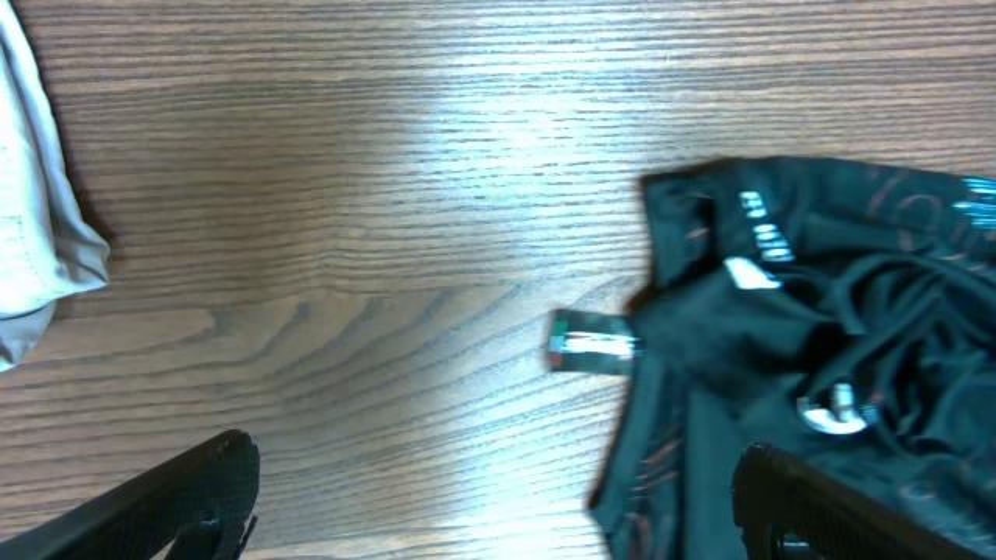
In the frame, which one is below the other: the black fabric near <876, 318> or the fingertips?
In the frame, the fingertips are below the black fabric near <876, 318>.
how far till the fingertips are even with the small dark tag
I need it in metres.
Looks like 0.135 m.
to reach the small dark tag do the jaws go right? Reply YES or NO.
YES
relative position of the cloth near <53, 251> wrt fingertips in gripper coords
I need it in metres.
I'd say 0.151 m to the left, 0.006 m up and 0.087 m forward.
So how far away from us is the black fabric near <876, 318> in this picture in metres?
The black fabric near <876, 318> sits about 0.251 m away.
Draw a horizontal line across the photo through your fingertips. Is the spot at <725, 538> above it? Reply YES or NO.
NO.
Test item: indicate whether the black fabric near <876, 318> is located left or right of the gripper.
right
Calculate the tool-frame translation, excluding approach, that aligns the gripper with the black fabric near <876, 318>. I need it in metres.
The sideways and vertical offset from the gripper's axis to the black fabric near <876, 318> is 0.190 m to the right and 0.055 m down.
